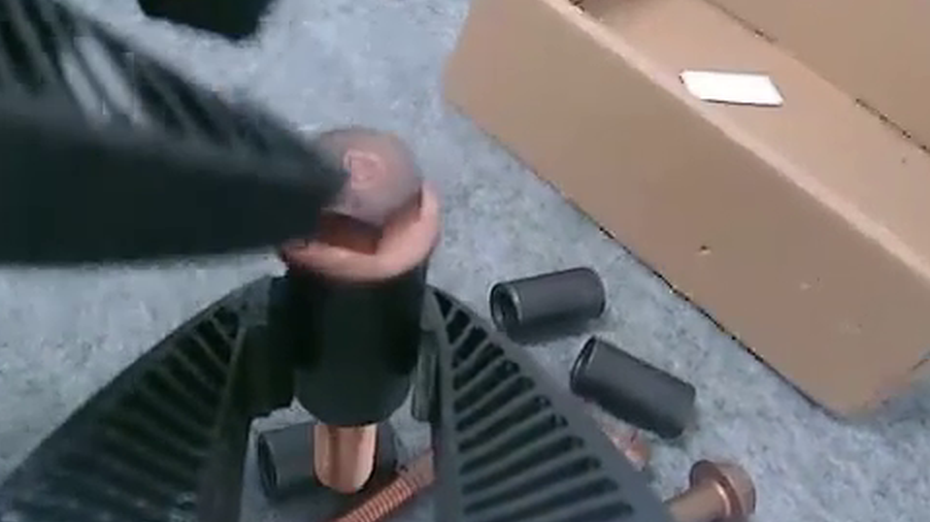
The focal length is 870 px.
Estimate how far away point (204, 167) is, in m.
0.08
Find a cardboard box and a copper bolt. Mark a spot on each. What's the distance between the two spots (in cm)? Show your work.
Cardboard box: pixel (820, 218), depth ≈ 25.9 cm
Copper bolt: pixel (721, 499), depth ≈ 24.9 cm
Offset across the image ≈ 8.6 cm
Depth offset = 25.9 − 24.9 = 1.0 cm
Total distance = √(offset across the image² + depth offset²) = √(8.6² + 1.0²) = 8.7 cm
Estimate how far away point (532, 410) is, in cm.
10.0
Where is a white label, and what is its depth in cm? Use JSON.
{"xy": [756, 88], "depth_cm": 40.7}
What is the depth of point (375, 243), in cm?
9.9
